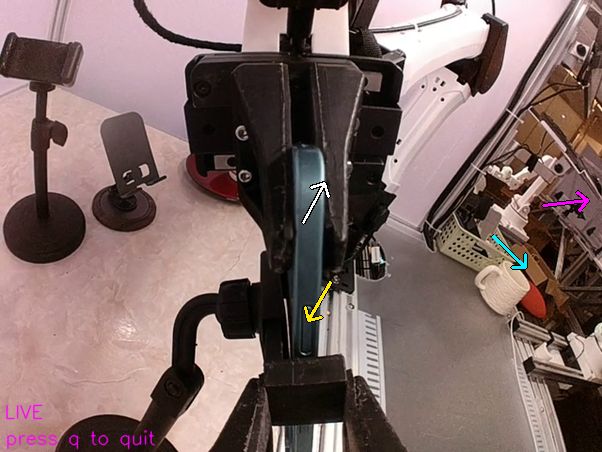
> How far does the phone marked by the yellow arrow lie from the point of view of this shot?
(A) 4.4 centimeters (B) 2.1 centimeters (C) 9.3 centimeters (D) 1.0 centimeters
(C)
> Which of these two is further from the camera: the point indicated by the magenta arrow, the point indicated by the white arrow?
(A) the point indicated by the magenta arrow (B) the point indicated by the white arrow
(A)
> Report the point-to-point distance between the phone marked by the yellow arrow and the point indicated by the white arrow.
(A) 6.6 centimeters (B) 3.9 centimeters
(B)
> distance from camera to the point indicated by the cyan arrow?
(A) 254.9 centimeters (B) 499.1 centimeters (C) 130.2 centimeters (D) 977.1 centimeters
(A)
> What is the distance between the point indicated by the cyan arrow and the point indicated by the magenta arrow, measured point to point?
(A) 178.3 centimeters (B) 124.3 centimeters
(A)
